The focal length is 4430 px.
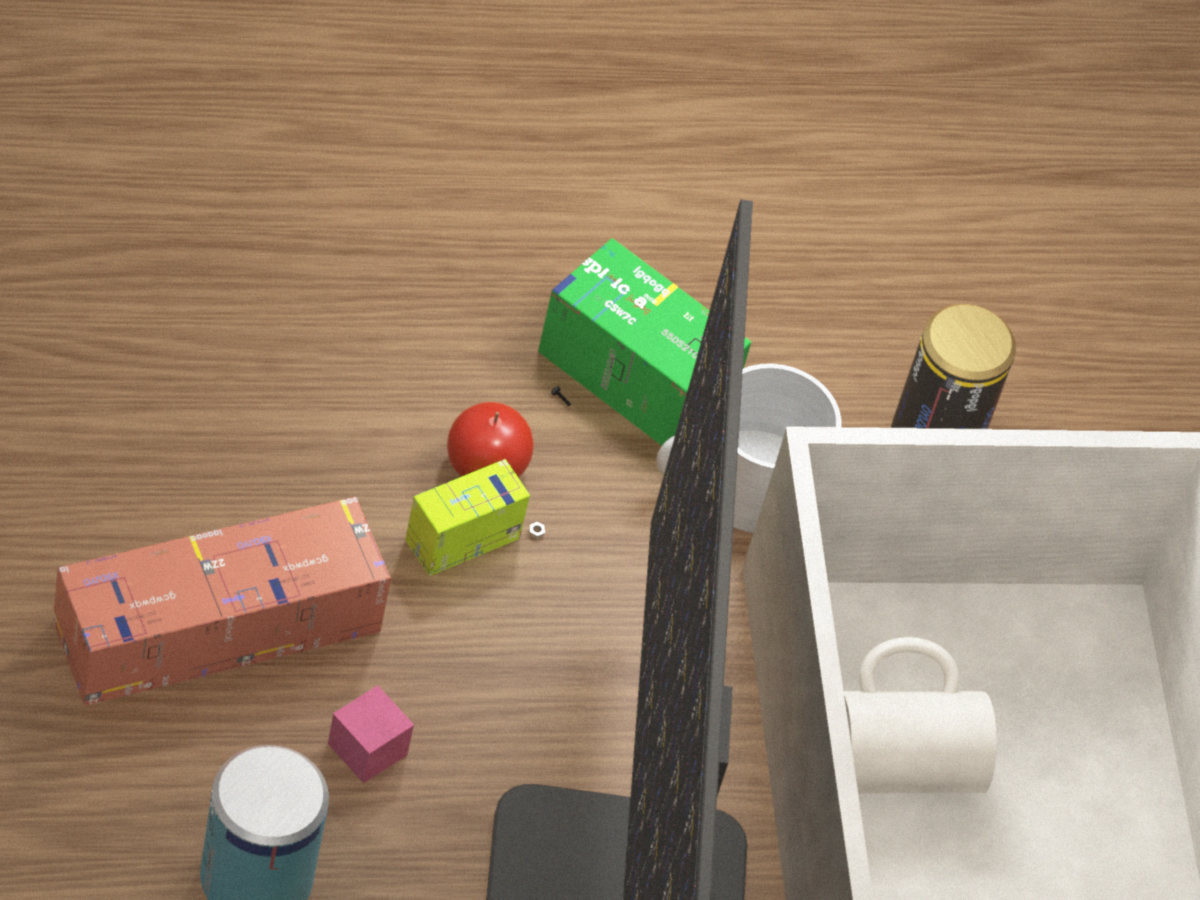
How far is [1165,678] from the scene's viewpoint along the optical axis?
3.074 m

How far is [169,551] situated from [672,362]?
389 millimetres

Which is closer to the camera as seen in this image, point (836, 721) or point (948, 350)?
point (836, 721)

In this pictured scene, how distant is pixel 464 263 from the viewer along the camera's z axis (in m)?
3.212

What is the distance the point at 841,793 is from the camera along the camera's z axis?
9.158 feet

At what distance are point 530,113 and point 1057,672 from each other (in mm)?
595

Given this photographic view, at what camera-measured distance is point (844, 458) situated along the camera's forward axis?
9.736 feet

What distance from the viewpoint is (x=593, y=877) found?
2.915 m

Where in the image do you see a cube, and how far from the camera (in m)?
(370, 734), 2.921 m

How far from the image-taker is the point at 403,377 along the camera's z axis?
3143 mm

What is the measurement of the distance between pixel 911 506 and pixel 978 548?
77 millimetres

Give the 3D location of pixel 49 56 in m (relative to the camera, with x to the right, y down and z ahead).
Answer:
(-0.406, -0.290, 3.267)

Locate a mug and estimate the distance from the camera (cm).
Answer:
[920,730], 294.9 cm

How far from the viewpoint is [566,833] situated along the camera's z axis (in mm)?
2932

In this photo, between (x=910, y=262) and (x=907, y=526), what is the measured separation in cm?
30.2

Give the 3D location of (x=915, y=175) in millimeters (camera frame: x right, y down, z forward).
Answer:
(237, -206, 3325)

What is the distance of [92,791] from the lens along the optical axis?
2908 mm

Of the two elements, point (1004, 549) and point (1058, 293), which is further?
point (1058, 293)

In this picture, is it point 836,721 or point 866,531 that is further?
point 866,531
